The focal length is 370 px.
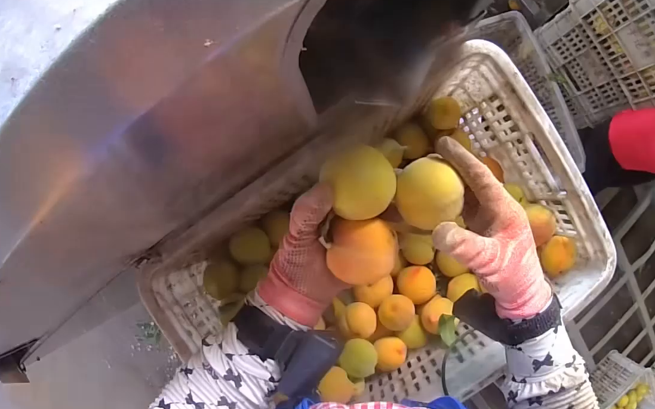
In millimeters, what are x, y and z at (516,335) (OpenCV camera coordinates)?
(174, 123, 292)

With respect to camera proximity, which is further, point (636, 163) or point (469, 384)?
point (636, 163)

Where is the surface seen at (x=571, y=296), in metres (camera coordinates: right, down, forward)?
(0.317, 0.125, 0.393)

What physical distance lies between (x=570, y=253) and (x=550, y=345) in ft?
0.729

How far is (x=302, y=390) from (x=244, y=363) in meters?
0.057

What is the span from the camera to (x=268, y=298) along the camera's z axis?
1.043 ft

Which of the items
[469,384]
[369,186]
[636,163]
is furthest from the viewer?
[636,163]

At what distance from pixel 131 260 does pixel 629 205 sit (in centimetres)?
181.6

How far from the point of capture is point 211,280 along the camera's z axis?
524 millimetres

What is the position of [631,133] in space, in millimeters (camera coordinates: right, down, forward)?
(693, -156, 615)

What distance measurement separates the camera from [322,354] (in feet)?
0.979

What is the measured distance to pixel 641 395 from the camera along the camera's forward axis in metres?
0.999

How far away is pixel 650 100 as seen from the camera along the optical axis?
56.8 cm

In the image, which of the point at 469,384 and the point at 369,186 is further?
the point at 469,384

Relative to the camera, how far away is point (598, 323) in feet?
4.356

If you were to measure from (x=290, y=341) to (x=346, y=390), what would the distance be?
0.225 metres

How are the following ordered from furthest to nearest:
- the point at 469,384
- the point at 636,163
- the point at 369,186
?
1. the point at 636,163
2. the point at 469,384
3. the point at 369,186

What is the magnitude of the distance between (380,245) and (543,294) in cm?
15.7

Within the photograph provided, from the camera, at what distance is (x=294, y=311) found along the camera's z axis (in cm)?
32.1

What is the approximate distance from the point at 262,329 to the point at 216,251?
271 millimetres

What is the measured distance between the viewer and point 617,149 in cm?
65.1

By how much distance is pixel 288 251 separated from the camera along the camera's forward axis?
0.307 metres
